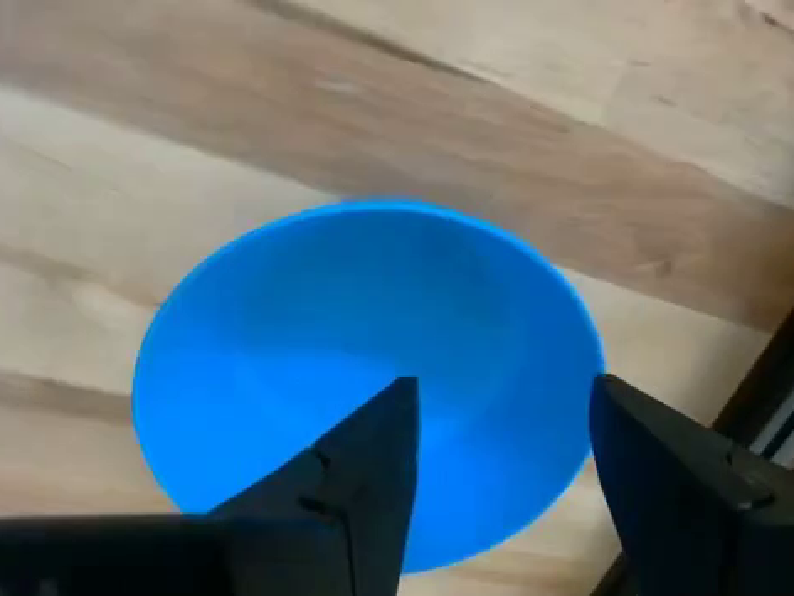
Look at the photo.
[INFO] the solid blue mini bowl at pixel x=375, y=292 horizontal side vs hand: left
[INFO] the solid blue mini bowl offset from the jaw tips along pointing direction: 2.6 inches
